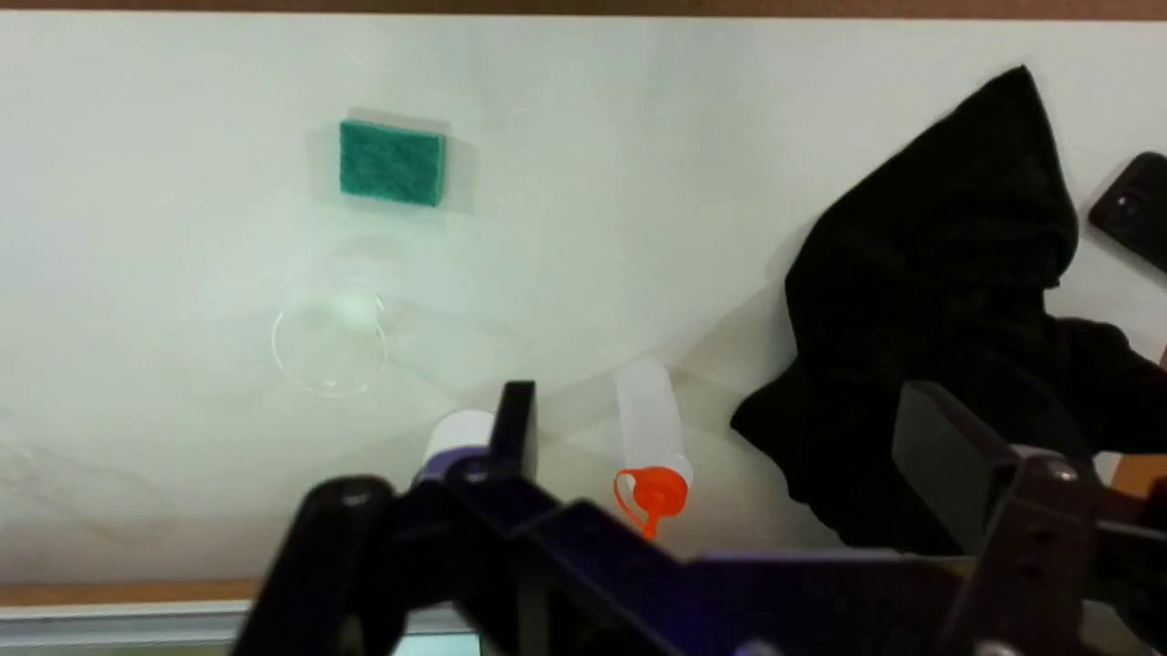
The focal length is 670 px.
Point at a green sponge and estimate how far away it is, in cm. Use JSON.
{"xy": [392, 164], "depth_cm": 55.9}
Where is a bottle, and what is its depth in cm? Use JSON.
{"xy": [647, 414], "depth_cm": 56.7}
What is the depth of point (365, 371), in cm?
65.6
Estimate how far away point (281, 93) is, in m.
0.550
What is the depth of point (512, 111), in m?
0.560
